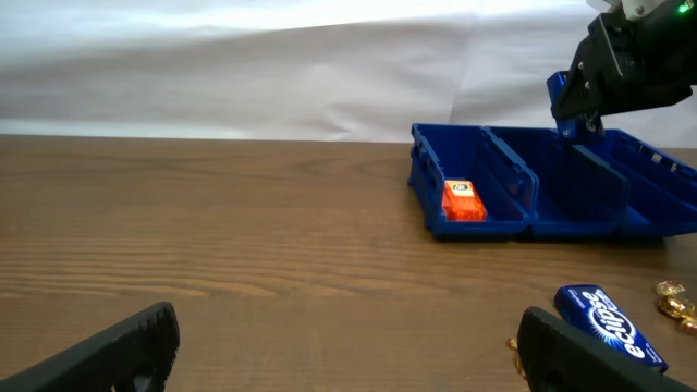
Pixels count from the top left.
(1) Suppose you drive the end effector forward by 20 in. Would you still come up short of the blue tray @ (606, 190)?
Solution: No.
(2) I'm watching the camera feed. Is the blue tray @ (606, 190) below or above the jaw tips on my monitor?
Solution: The blue tray @ (606, 190) appears above the jaw tips in the picture.
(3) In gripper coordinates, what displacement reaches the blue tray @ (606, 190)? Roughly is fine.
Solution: The hand-frame displacement from the fingertips to the blue tray @ (606, 190) is 11 in right, 4 in down and 12 in forward.
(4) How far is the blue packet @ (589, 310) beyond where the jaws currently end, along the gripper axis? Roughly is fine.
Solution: The blue packet @ (589, 310): 6 in.
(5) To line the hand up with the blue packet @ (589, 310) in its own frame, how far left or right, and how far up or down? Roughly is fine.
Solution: The gripper should go 8 in right and 5 in down.
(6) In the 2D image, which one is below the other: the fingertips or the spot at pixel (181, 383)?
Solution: In the 2D image, the spot at pixel (181, 383) is below the fingertips.
